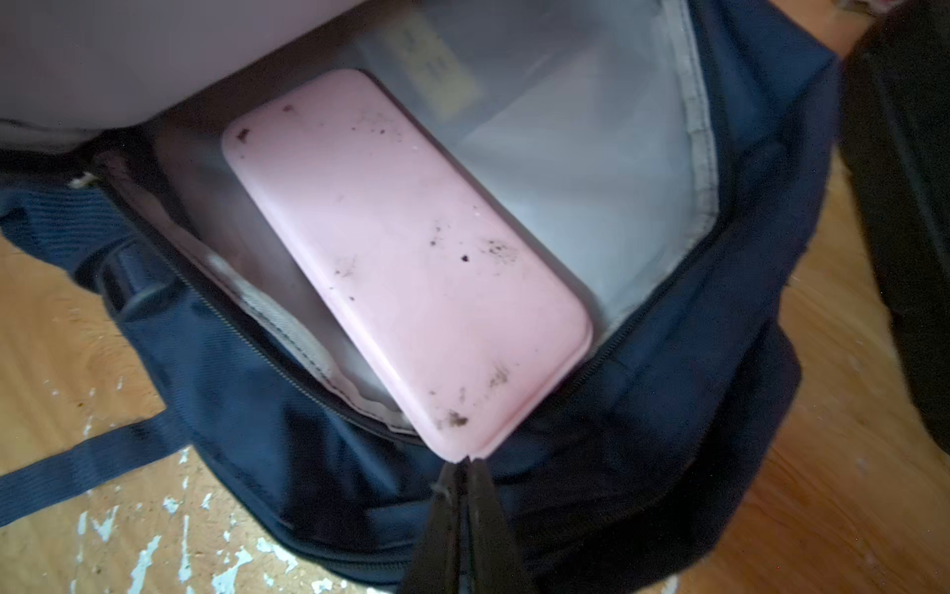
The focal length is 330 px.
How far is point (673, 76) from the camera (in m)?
0.174
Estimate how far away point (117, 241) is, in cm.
15.2
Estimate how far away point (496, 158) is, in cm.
17.7
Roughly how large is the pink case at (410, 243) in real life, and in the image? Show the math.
True span ≈ 19.2 cm
Edges: (300, 88), (530, 411)
Apparent span = √((530 - 300)² + (411 - 88)²) = 397 px
